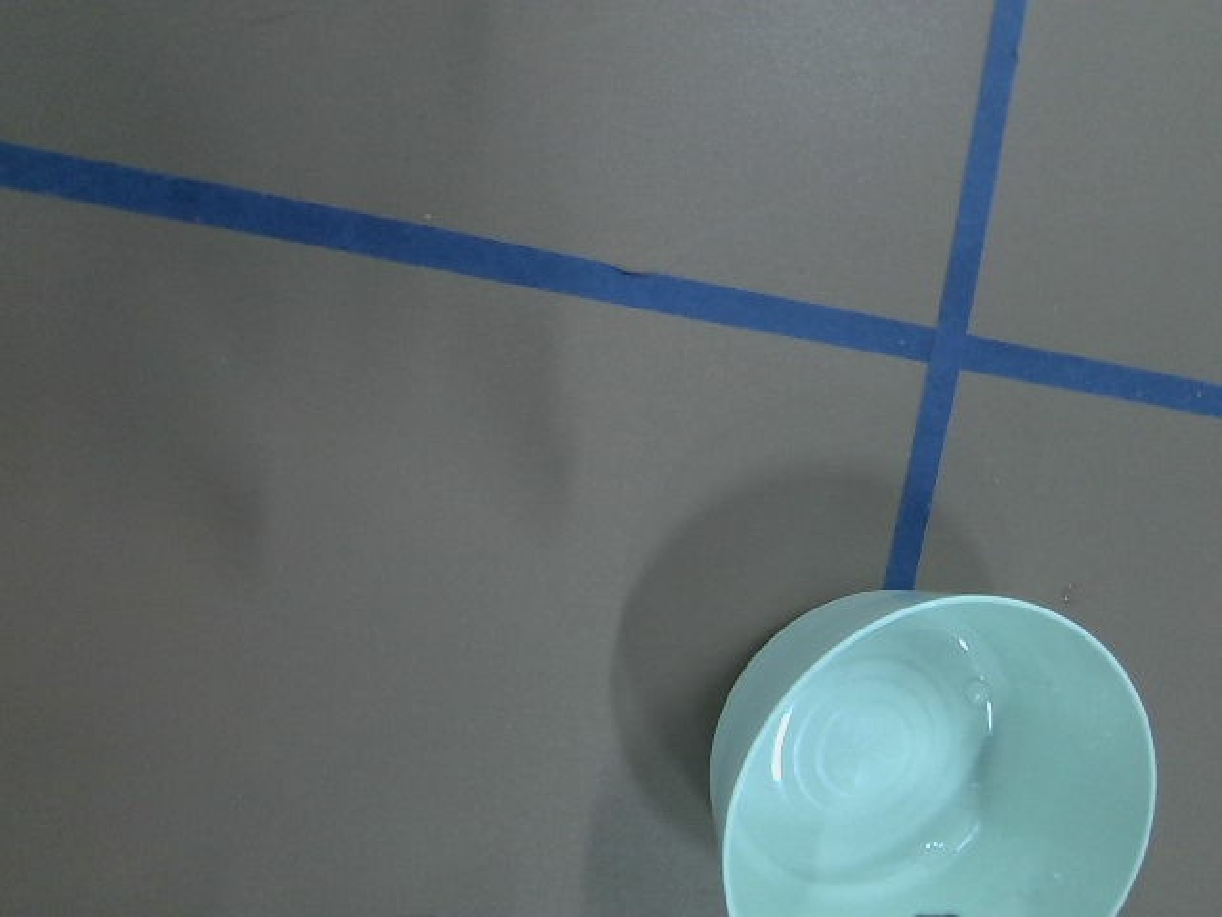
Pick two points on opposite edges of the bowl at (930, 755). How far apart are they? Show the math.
True span: about 11.5 cm
Edge pixels: (713, 754), (1154, 754)
Apparent span = 1154 - 713 = 441 px
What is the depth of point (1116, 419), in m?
0.27
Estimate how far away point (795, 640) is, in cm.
23.3
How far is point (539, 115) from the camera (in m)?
0.22
